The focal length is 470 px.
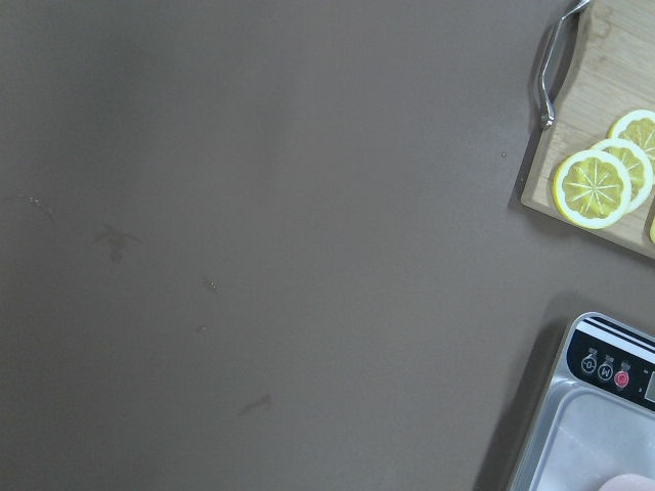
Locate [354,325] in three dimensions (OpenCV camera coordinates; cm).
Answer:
(2.0, 5.7, 34.3)

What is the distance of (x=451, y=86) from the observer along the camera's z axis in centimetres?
35.9

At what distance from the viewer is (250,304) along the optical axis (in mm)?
333

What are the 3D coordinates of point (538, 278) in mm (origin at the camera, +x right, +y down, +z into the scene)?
(162, 24, 365)

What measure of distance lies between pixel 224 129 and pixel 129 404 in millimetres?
199

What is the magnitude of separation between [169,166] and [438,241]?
0.658ft

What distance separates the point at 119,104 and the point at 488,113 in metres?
0.268

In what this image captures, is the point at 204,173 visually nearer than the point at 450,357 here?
Yes

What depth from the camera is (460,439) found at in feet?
1.154

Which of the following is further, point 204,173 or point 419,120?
point 419,120

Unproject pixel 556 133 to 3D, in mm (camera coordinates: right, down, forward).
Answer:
(171, -85, 355)

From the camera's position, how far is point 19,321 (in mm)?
311

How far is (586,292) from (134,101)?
1.193 feet

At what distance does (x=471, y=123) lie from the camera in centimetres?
36.0

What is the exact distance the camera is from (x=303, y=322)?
338 millimetres

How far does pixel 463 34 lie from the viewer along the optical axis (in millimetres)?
361

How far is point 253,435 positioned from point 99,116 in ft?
0.798

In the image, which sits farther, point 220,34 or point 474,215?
point 474,215

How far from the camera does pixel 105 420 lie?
31.7cm

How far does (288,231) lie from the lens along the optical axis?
33.8 centimetres

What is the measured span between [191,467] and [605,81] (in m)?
0.414
